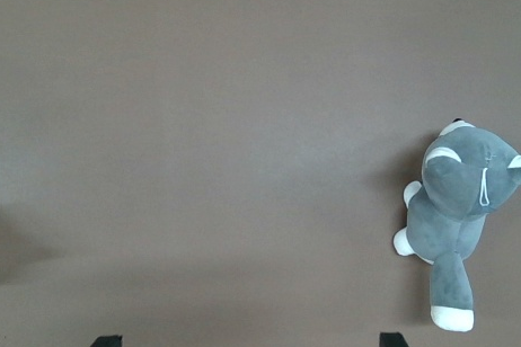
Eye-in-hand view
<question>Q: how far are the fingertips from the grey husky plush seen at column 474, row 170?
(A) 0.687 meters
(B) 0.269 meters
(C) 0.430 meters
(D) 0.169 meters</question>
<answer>(C) 0.430 meters</answer>
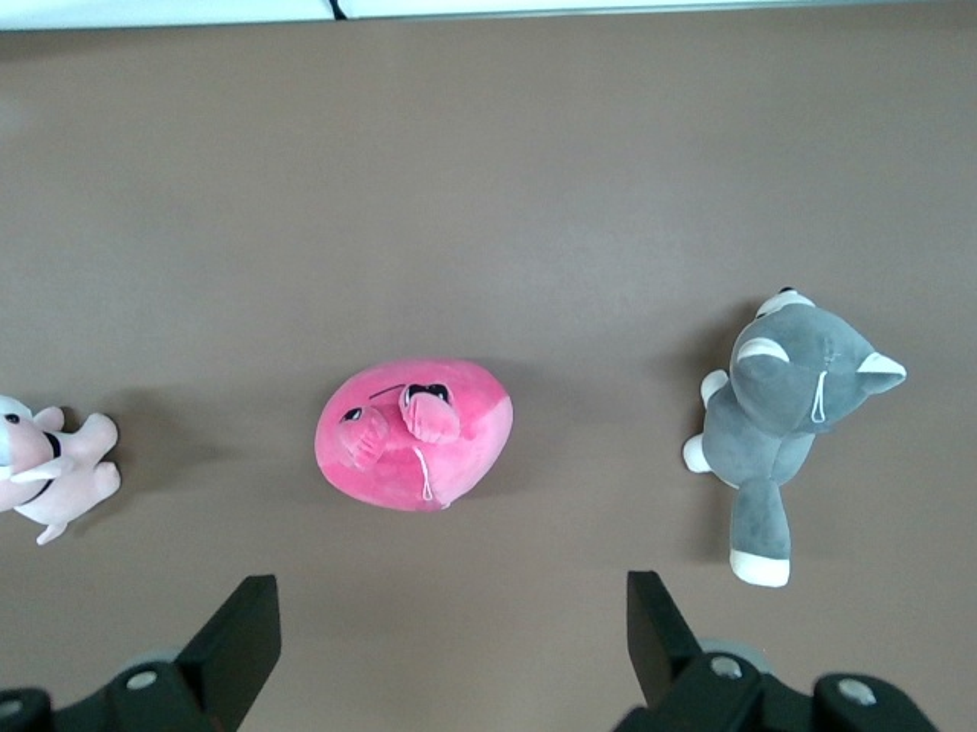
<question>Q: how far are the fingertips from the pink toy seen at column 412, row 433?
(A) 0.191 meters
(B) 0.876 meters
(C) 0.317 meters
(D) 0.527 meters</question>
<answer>(C) 0.317 meters</answer>
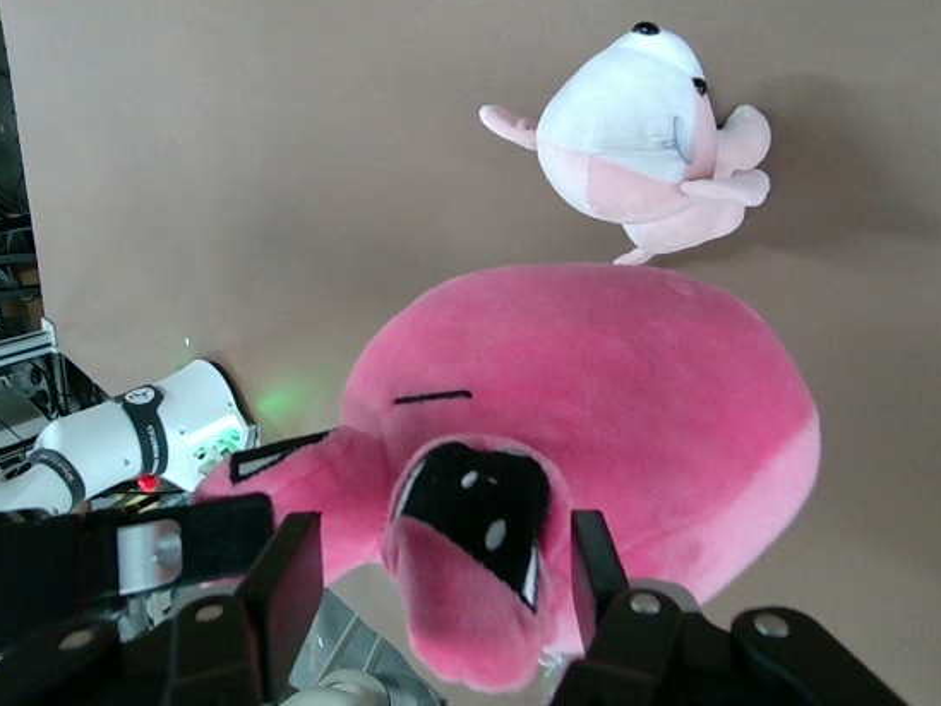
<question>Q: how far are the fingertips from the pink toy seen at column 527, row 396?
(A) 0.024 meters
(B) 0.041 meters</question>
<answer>(B) 0.041 meters</answer>
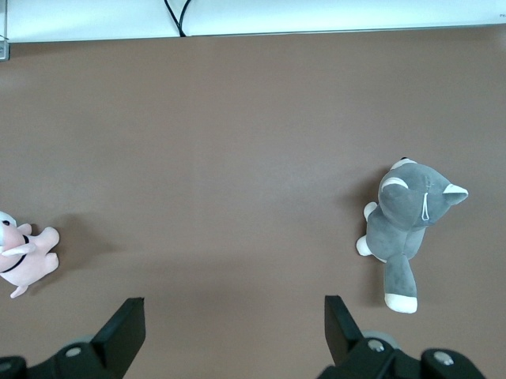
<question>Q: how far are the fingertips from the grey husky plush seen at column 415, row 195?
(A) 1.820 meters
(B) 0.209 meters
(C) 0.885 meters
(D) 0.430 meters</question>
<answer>(D) 0.430 meters</answer>
